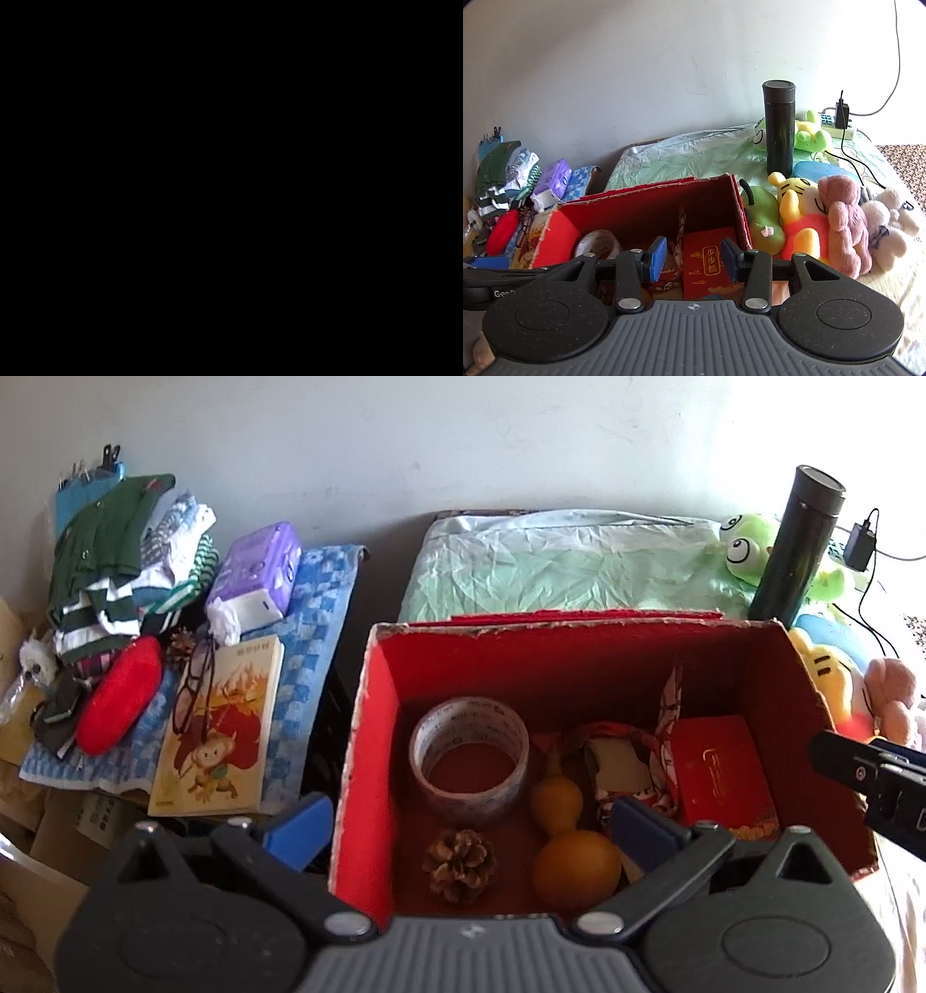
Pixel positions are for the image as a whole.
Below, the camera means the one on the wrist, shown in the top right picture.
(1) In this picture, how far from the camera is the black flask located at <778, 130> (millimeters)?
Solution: 382 millimeters
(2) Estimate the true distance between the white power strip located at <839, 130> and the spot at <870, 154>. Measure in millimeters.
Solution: 113 millimeters
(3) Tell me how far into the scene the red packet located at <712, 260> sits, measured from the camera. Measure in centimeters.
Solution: 29.5 centimeters
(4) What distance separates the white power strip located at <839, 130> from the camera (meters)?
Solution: 0.493 meters
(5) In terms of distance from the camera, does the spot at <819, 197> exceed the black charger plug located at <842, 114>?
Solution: No
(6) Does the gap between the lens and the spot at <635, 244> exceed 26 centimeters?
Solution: Yes
